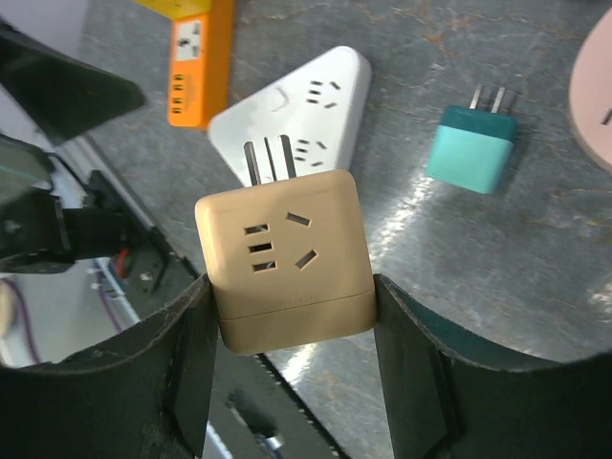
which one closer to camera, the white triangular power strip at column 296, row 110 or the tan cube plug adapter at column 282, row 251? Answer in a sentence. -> The white triangular power strip at column 296, row 110 and the tan cube plug adapter at column 282, row 251 differ in depth, and the closer of them is the tan cube plug adapter.
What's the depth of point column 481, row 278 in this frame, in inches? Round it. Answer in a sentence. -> From the lens, point column 481, row 278 is about 10 in away.
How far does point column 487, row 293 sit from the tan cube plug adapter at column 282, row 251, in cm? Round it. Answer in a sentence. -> The distance from the tan cube plug adapter at column 282, row 251 to point column 487, row 293 is 17 cm.
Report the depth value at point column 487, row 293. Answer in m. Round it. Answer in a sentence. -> Point column 487, row 293 lies at roughly 0.24 m from the camera.
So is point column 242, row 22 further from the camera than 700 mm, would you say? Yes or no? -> No.
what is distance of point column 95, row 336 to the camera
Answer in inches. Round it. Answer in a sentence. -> From the lens, point column 95, row 336 is about 22 in away.
